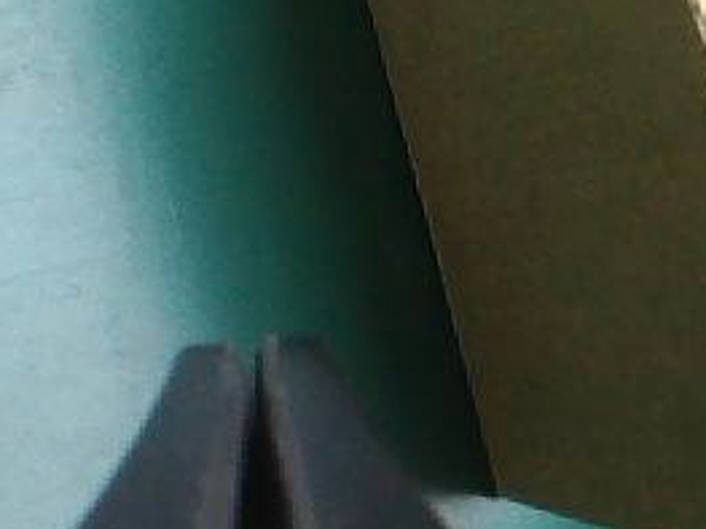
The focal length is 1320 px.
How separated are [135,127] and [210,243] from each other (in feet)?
0.095

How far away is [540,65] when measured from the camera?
25.3cm

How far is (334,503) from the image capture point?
9.1 cm

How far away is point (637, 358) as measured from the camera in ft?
0.833

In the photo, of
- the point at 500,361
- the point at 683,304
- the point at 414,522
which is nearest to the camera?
the point at 414,522

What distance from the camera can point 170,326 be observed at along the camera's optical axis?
0.887 feet

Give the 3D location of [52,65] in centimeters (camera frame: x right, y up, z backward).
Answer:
(-6.1, 4.0, -26.3)

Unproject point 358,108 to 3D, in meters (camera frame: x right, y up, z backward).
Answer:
(0.001, 0.035, -0.301)

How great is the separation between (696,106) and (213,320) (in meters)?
0.107

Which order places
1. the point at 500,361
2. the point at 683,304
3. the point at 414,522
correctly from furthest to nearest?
1. the point at 500,361
2. the point at 683,304
3. the point at 414,522

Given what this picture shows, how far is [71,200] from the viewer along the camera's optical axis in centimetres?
26.2

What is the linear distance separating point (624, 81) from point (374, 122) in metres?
0.080

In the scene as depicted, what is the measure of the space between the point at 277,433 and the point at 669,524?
0.176 metres

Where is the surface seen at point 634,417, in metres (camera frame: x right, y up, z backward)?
(0.052, -0.028, -0.260)

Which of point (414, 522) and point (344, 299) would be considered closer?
point (414, 522)

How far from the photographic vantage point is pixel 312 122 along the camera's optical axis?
11.58 inches

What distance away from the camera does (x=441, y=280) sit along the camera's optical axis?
1.006ft

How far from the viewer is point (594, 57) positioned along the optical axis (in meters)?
0.240

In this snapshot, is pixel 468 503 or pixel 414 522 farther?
pixel 468 503

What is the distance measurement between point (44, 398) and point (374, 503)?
0.175m

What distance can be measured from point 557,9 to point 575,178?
0.106 ft

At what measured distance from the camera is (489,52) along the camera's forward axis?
10.47 inches
